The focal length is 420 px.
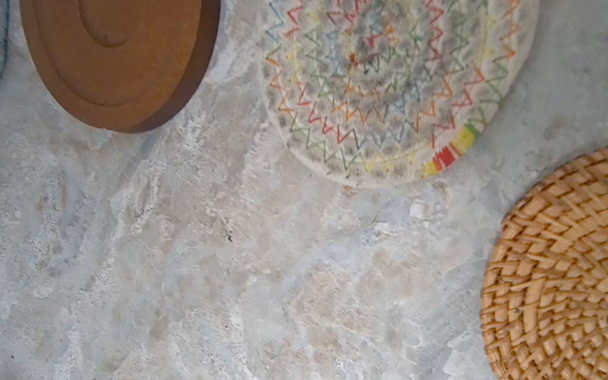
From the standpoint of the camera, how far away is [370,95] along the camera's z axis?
0.167 meters

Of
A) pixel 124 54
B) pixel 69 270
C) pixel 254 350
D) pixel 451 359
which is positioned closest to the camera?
pixel 451 359

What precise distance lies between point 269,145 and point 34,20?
0.136 m

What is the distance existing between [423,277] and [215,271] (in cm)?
10.4

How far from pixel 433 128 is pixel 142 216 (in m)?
0.155

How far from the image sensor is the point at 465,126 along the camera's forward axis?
148 millimetres

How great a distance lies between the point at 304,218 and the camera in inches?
7.36

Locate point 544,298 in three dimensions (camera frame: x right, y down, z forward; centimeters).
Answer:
(8.7, 3.6, 13.4)

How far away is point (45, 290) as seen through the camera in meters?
0.269

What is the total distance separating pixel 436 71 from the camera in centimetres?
15.5

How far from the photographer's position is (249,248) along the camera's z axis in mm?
201

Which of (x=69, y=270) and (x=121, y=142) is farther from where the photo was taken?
(x=69, y=270)

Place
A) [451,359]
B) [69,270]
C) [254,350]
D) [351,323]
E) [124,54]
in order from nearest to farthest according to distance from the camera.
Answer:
[451,359], [351,323], [254,350], [124,54], [69,270]

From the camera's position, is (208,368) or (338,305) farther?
(208,368)

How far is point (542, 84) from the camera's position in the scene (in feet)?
0.470

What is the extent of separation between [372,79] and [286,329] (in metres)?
0.108

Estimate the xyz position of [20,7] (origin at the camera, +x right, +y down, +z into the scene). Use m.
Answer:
(-0.133, -0.078, 0.250)

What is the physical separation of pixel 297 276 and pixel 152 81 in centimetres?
10.5

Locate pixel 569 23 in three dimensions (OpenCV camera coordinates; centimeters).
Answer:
(9.0, -5.1, 14.0)

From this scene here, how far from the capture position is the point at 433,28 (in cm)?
15.6

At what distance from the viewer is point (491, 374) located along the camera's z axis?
0.478ft

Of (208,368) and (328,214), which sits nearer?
(328,214)

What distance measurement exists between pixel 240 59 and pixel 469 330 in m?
0.147
